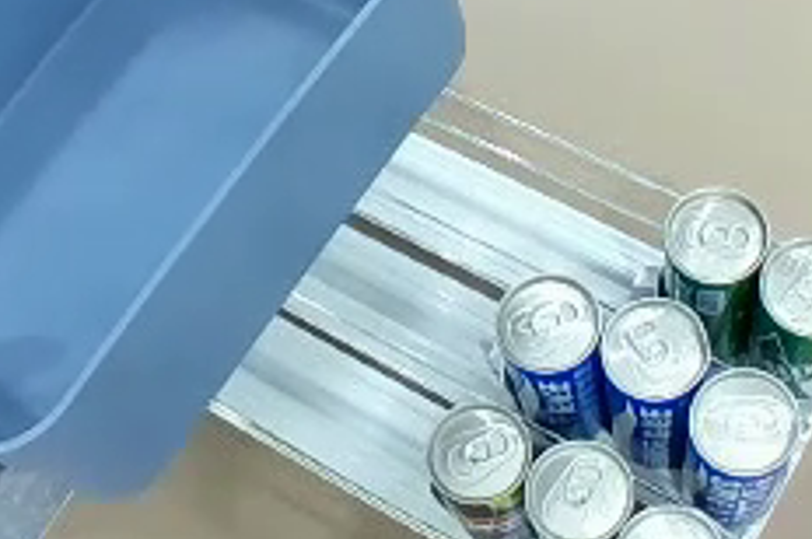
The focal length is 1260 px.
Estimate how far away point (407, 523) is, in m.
0.717
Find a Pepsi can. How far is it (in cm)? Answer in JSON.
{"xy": [544, 323], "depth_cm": 60.2}
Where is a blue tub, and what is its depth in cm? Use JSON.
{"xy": [71, 176], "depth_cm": 56.6}
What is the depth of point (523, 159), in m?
0.790
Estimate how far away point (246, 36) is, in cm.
57.8
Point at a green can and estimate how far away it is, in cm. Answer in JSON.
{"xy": [810, 281], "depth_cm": 58.3}
